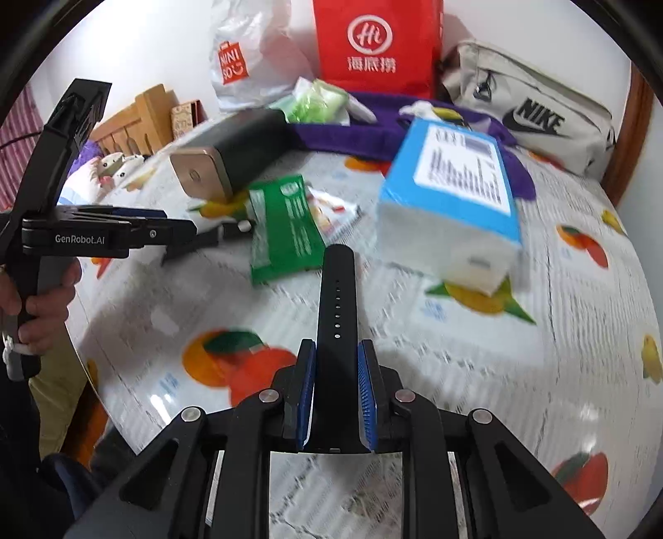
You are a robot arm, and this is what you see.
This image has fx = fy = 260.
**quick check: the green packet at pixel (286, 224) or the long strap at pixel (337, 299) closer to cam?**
I'd say the long strap.

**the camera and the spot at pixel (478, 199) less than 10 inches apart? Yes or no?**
yes

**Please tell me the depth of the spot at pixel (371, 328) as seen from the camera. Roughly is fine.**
The depth is 6 inches.

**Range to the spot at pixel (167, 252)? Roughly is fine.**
Somewhere near 8 inches.

